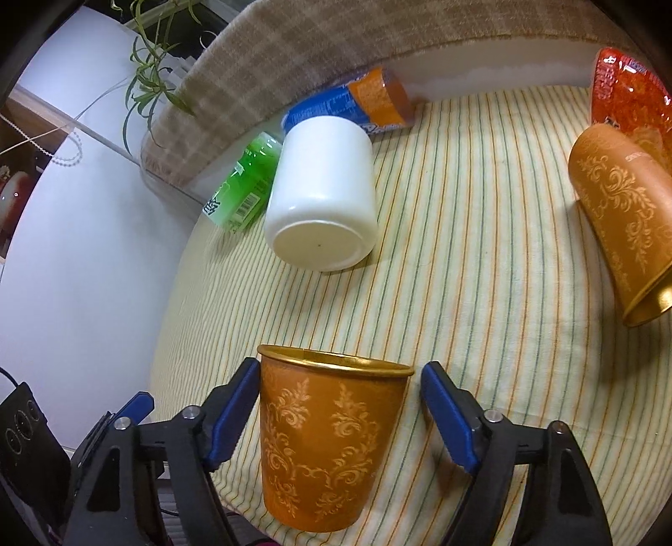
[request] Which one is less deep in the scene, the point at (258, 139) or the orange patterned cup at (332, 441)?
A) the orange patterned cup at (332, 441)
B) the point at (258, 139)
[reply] A
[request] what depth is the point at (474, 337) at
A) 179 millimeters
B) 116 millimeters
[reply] B
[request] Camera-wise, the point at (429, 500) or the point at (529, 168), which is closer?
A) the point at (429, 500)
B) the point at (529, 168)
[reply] A
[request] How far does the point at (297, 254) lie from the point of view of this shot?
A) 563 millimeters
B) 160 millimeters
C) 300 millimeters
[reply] B
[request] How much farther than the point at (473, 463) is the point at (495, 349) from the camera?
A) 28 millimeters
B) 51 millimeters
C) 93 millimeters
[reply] B
